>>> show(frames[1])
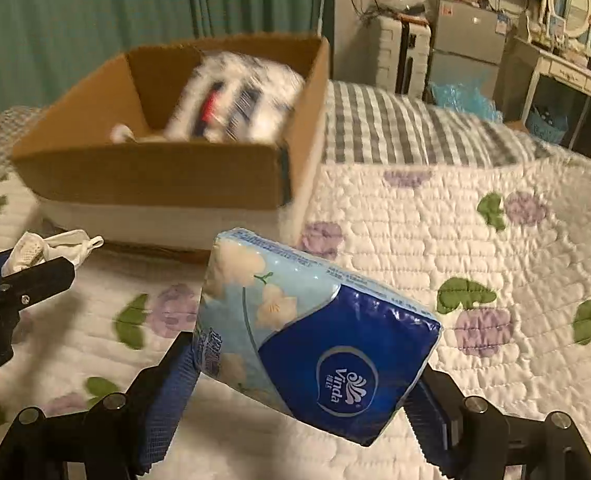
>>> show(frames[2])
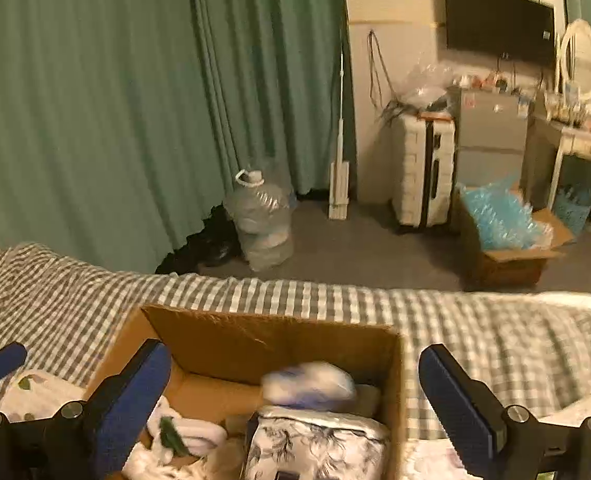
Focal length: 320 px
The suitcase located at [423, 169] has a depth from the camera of 145.0 centimeters.
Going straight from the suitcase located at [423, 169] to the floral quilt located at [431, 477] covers 145.5 centimeters.
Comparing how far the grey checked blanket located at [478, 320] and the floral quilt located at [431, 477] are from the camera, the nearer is the floral quilt.
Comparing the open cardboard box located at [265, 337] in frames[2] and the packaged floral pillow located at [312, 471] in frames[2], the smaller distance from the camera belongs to the packaged floral pillow.
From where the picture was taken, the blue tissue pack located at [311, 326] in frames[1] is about 9.0 centimeters away.
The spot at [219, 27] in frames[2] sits 162.5 centimeters from the camera.
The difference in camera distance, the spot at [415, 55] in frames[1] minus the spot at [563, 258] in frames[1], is 113.9 centimeters.
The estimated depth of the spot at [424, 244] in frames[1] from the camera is 23.5 centimeters.
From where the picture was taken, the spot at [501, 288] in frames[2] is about 121.7 centimeters away.
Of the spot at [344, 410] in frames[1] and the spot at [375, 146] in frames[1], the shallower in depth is the spot at [344, 410] in frames[1].
